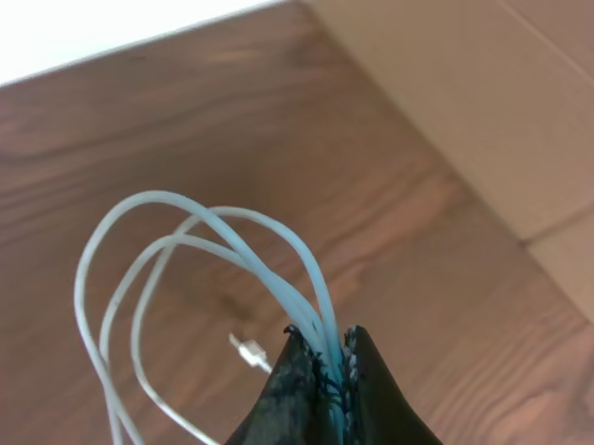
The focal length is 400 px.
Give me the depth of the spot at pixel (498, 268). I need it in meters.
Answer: 0.388
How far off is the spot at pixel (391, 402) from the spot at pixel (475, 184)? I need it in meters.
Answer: 0.404
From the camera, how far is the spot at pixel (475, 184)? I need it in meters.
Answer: 0.417
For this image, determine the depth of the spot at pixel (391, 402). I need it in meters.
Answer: 0.061
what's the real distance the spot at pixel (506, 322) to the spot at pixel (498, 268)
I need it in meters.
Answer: 0.053
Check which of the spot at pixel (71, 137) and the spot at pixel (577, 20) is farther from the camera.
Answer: spot at pixel (71, 137)
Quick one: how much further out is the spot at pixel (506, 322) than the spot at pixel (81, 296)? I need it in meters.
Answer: 0.050
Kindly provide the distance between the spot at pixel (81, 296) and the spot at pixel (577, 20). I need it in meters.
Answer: 0.415
